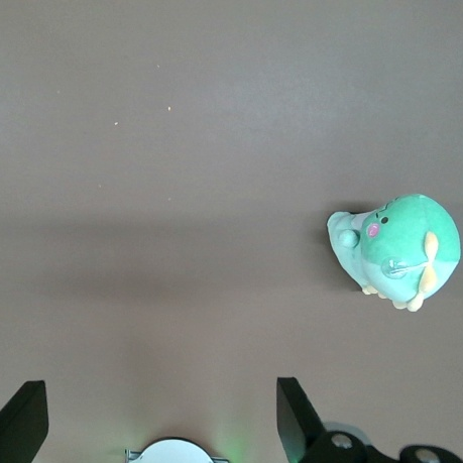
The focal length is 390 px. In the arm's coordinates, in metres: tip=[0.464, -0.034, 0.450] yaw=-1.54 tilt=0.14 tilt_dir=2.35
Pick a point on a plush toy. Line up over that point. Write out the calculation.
Plush toy: pixel (399, 249)
Spot straight below the gripper: (209, 220)
Offset right in the picture ≈ 0.216 m
Offset up in the picture ≈ -0.006 m
Picture right, in the arm's axes = (cos(yaw), sin(yaw)) = (cos(-1.54), sin(-1.54)) = (0.031, -1.000)
Picture up, in the arm's axes = (-sin(yaw), cos(yaw)) = (1.000, 0.031)
Move = offset right × picture right + offset up × picture up = 0.216 × (0.031, -1.000) + (-0.006) × (1.000, 0.031) = (0.001, -0.216) m
New position = tip + move = (0.464, -0.034) + (0.001, -0.216) = (0.465, -0.250) m
Distance to move = √(0.001² + (-0.216)²) = 0.216 m
Lined up already (within 0.02 m)? 0.216 ≥ 0.02, so no
